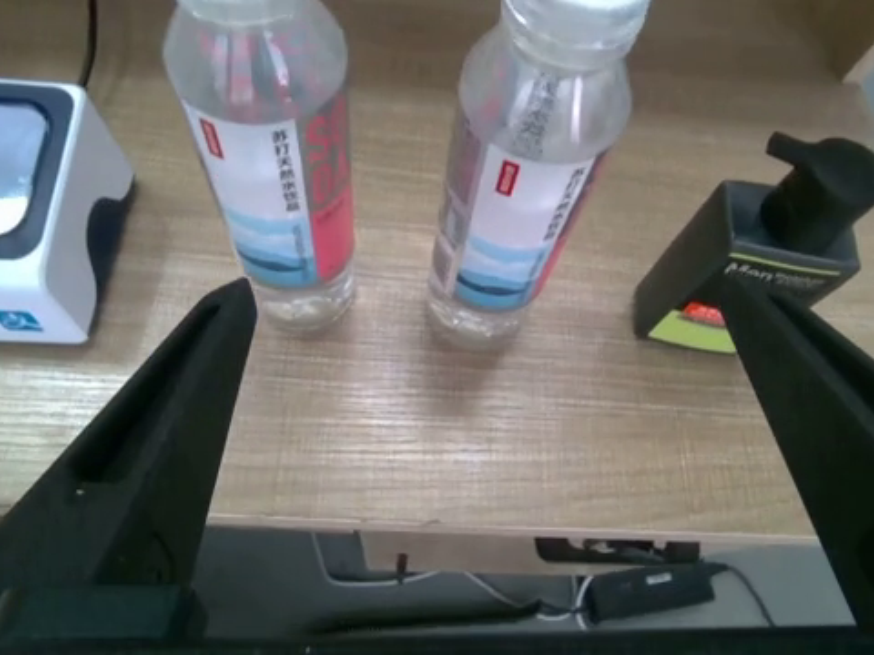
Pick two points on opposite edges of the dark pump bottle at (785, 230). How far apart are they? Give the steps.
Physical span ≈ 13.0 cm
Opposite edges: (666, 342), (871, 151)
Span in pixels = √((871 − 666)² + (342 − 151)²) = 280 px
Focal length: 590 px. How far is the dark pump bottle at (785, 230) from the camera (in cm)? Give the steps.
Distance from the camera = focal length × physical span / span in pixels = 590 × 13.0 / 280 = 27.4 cm
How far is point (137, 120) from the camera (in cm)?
37.0
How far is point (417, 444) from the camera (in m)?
0.30
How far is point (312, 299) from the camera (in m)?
0.29
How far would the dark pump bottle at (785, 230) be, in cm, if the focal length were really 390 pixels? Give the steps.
Distance from the camera = focal length × physical span / span in pixels = 390 × 13.0 / 280 = 18.1 cm
